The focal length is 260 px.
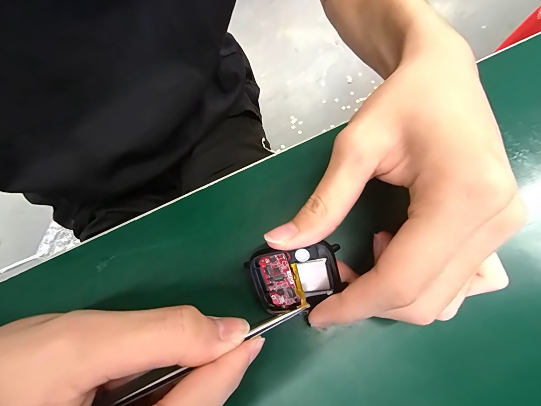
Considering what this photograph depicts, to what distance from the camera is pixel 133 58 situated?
251 millimetres

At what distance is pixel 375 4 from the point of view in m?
0.20

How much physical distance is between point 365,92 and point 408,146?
1.17 meters

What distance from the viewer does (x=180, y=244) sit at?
17.1 cm

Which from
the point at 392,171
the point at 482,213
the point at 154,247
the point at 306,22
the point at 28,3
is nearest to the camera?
the point at 482,213

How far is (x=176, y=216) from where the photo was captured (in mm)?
176

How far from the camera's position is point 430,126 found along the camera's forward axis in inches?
4.14

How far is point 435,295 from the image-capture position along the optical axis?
10.3cm

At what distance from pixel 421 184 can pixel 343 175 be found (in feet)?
0.11

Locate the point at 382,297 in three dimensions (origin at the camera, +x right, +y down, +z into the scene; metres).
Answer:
(0.044, 0.037, 0.100)

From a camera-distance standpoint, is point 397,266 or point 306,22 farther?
point 306,22

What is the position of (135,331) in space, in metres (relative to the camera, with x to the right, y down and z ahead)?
(-0.050, 0.048, 0.095)

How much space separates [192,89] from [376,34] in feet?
0.61

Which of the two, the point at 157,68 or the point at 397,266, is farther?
the point at 157,68

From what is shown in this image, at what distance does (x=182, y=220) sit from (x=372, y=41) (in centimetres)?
20.4

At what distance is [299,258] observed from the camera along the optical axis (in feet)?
0.42

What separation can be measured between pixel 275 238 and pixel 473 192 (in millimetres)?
78

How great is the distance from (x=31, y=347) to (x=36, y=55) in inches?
10.04

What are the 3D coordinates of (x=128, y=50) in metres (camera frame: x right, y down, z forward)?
(-0.136, -0.147, 0.246)

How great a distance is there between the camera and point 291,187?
17.3cm

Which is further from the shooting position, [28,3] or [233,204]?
[28,3]

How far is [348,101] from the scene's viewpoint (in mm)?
1132

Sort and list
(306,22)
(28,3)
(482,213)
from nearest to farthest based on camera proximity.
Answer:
(482,213) → (28,3) → (306,22)
